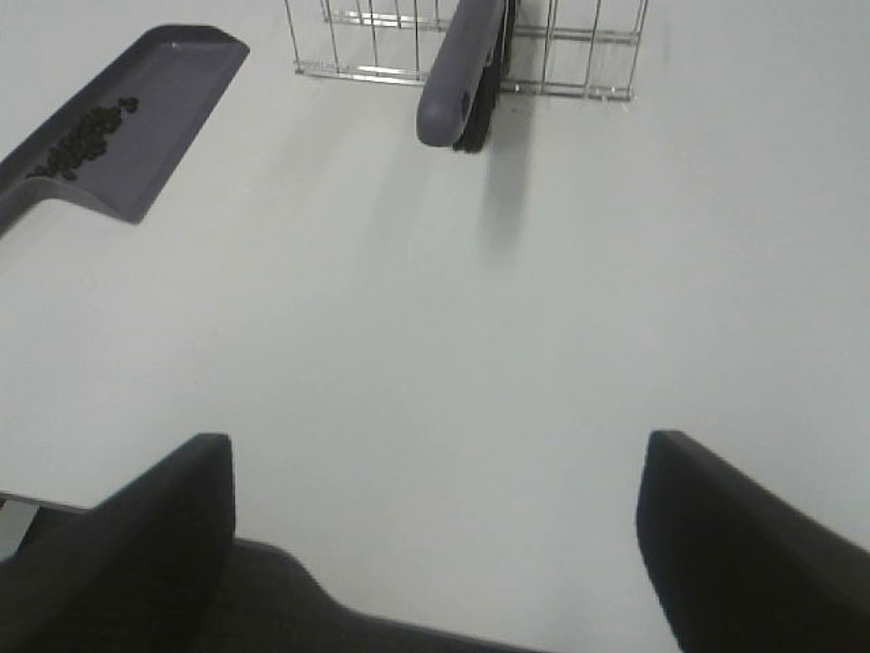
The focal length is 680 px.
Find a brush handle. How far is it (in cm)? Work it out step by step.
Location: (472, 34)
Edges: (435, 61), (478, 77)
Size in pixels = sqrt((478 - 435)^2 + (77 - 61)^2) = 46 px
Physical size: about 2.7 cm
Depth = focal length * physical size / size in pixels = 680 * 2.7 / 46 = 39.9 cm
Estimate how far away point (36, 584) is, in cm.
7.0
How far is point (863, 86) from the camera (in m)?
0.58
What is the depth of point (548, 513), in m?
0.39
